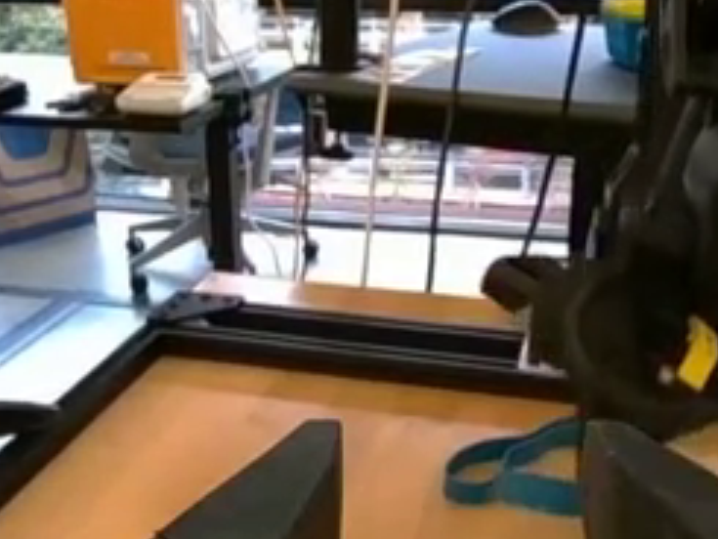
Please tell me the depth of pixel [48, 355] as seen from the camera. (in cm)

roughly 267.0 centimeters

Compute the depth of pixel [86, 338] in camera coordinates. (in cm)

roughly 276.6 centimeters

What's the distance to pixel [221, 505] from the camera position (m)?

roughly 0.080 meters

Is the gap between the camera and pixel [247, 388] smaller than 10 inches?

no

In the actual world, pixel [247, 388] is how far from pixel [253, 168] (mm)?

roughly 2017 millimeters

